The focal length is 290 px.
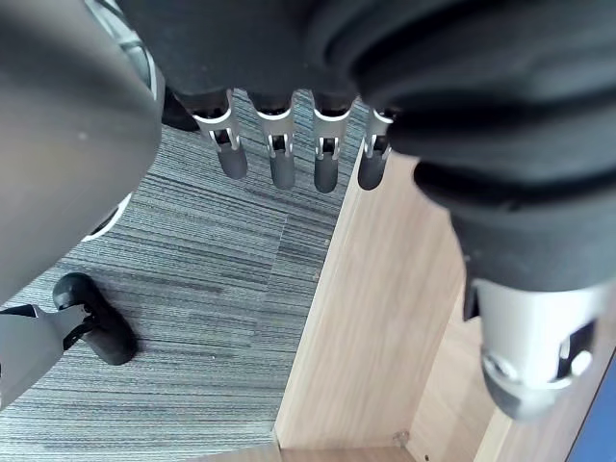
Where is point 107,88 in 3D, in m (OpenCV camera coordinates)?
(-0.100, -0.072, 0.140)

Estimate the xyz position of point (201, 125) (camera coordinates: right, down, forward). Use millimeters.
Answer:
(-47, -46, 119)

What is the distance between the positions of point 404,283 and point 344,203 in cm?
23.6

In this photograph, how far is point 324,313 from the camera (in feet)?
2.088

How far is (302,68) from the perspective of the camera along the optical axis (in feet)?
0.226

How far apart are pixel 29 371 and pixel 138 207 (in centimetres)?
28.8

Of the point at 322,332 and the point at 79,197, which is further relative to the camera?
the point at 322,332

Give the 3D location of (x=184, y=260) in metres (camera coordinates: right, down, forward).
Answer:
(-0.260, 0.041, 0.577)

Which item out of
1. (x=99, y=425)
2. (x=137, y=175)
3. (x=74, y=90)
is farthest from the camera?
(x=99, y=425)

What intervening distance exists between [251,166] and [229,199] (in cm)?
8.1

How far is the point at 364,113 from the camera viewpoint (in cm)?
65.7

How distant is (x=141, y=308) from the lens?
0.565 m

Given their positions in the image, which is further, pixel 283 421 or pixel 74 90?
pixel 283 421

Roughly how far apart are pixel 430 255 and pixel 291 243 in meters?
0.334

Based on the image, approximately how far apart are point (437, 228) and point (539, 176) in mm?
694

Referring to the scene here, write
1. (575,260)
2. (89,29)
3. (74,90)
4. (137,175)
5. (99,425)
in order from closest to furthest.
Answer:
(575,260)
(74,90)
(89,29)
(137,175)
(99,425)

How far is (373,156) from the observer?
0.149m

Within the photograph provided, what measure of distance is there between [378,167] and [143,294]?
561 mm

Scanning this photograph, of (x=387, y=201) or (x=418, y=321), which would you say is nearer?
(x=387, y=201)

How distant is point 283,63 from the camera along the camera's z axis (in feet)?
0.224

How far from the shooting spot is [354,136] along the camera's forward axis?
66.0 centimetres

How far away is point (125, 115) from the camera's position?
0.153m

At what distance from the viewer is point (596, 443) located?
0.305m
